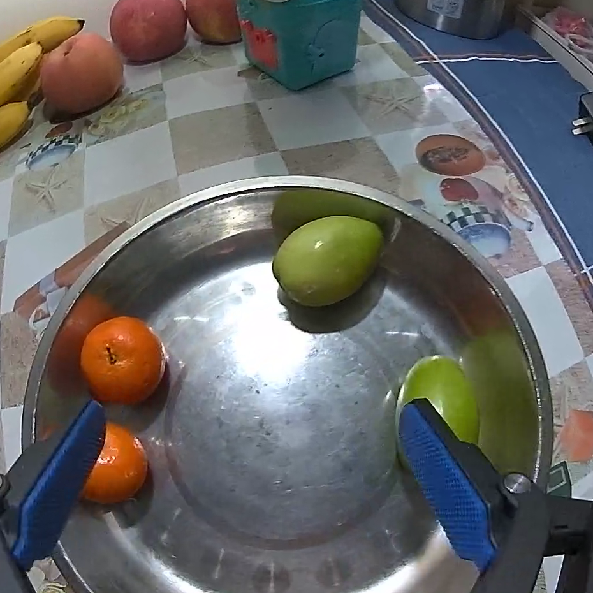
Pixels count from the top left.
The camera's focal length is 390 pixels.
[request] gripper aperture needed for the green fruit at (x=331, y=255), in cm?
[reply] 5.3 cm wide.
